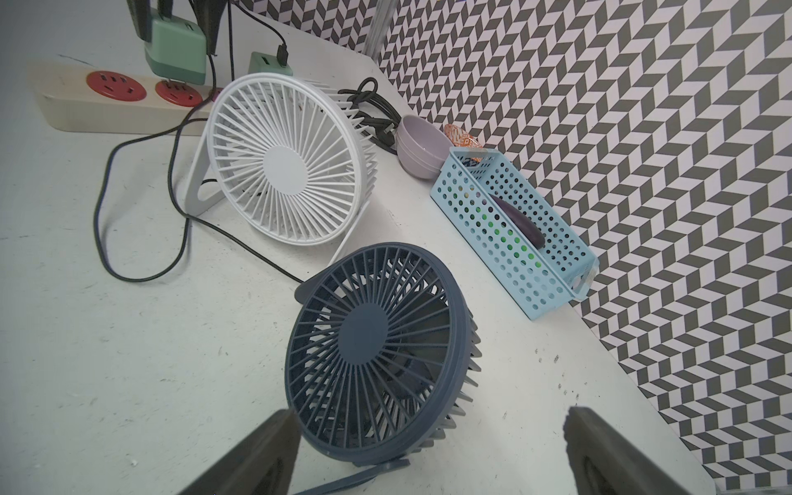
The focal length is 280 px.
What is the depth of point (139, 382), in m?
0.176
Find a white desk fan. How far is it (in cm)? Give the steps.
Position in the image: (284, 148)
Opposite edges: (262, 232), (315, 82)
Apparent size = sqrt((315 - 262)^2 + (232 - 82)^2) = 159 px
Physical size ≈ 12.9 cm
Depth = focal length * physical size / apparent size = 280 * 12.9 / 159 = 22.7 cm
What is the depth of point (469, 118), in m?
0.623
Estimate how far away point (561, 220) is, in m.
0.523
